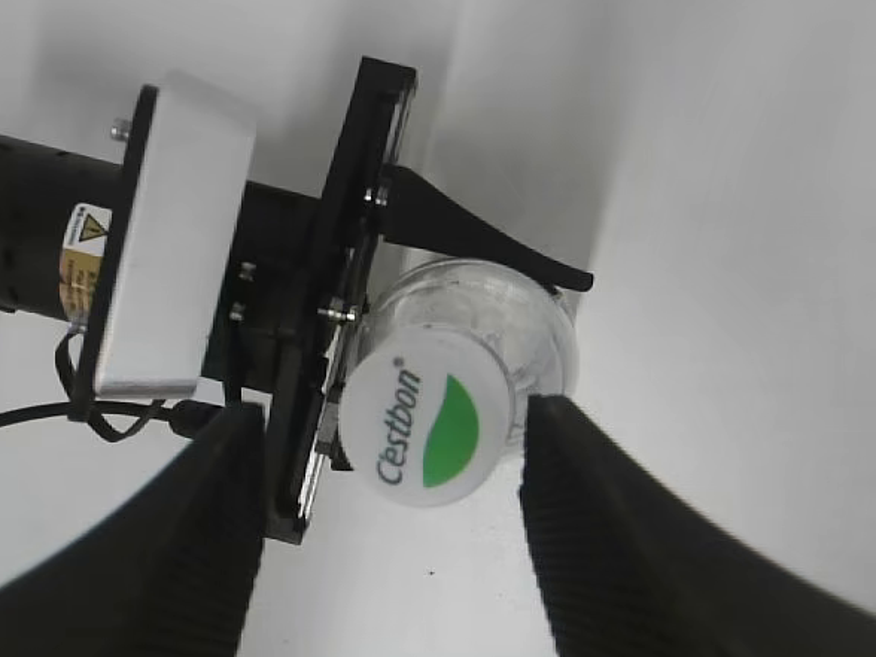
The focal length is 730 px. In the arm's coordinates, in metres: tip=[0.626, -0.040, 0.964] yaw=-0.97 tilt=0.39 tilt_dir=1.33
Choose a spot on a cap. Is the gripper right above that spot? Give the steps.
Cap: pixel (425, 423)
Spot straight below the gripper: (405, 440)
Offset right in the picture: about 0.004 m
Offset up in the picture: about 0.004 m
Picture right, in the arm's axes = (cos(yaw), sin(yaw)) = (cos(-0.97), sin(-0.97)) = (0.565, -0.825)
Picture up, in the arm's axes = (-sin(yaw), cos(yaw)) = (0.825, 0.565)
Move = offset right * picture right + offset up * picture up = 0.004 * (0.565, -0.825) + 0.004 * (0.825, 0.565) = (0.006, -0.001) m
New position = tip + move = (0.626, -0.040) + (0.006, -0.001) = (0.632, -0.041) m
Length of the move = sqrt(0.006^2 + (-0.001)^2) = 0.006 m
Lined up (within 0.02 m)? 0.006 < 0.02, so yes
